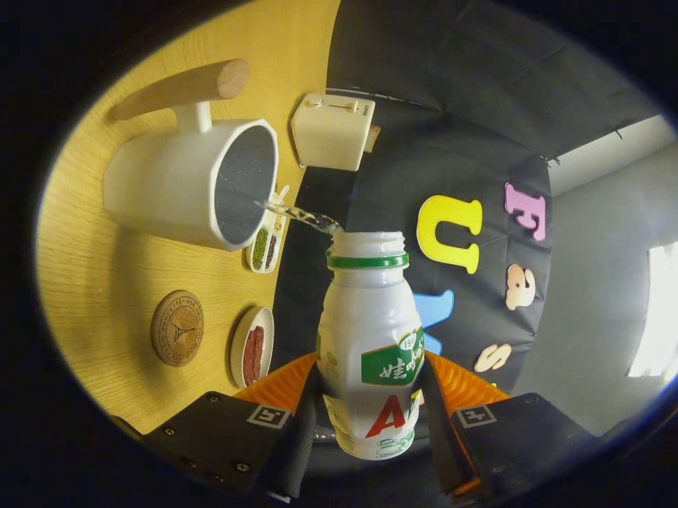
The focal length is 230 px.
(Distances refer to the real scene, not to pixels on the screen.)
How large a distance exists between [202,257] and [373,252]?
0.742 ft

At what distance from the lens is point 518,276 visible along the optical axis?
2.563ft

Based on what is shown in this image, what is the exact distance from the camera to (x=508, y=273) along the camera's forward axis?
780mm

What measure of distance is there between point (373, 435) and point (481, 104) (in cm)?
126.7

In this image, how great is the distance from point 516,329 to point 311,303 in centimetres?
89.7

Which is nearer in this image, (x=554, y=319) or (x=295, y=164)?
(x=295, y=164)

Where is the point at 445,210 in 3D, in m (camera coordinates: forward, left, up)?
(0.792, -0.396, 0.193)

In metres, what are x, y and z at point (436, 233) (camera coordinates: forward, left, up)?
(0.780, -0.347, 0.086)

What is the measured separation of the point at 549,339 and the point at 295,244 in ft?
5.753

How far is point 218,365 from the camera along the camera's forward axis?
0.894ft

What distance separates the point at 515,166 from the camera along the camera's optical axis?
84.5 centimetres

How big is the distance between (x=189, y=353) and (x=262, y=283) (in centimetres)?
31.1

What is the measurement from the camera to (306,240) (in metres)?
0.751

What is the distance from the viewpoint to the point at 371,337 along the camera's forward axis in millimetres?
92

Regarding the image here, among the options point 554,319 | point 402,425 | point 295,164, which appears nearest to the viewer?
point 402,425

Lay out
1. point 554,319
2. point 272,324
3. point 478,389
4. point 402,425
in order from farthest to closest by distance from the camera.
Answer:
1. point 554,319
2. point 272,324
3. point 402,425
4. point 478,389

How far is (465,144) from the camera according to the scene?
2.745 feet

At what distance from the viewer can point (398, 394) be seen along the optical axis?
9.2 cm

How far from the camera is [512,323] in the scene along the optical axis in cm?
75.8

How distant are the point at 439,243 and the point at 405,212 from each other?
0.179 metres

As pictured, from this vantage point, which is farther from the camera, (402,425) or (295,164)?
(295,164)

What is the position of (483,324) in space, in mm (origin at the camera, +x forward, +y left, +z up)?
(751, -565, -322)

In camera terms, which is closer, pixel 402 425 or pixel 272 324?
pixel 402 425
